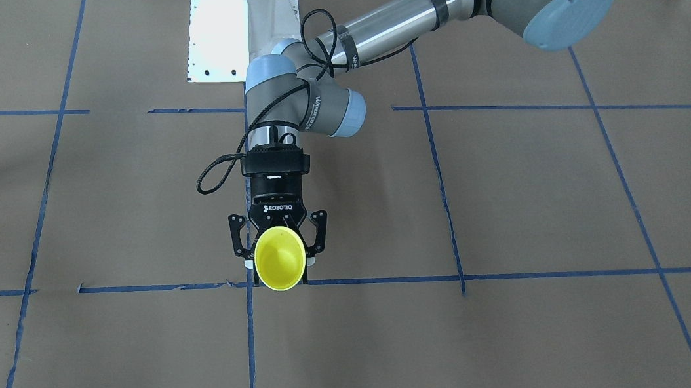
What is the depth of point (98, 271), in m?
0.83
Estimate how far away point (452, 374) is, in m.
0.78
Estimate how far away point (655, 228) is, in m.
0.92
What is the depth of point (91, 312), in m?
0.80
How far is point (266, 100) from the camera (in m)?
0.64
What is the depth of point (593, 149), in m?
0.99
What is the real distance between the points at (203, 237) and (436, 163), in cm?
51.4
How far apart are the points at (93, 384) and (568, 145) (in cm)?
107.8
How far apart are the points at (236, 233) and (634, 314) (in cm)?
76.6
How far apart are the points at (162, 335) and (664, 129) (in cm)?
117.7
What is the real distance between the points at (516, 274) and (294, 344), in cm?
44.9
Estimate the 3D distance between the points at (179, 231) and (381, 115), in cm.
51.2
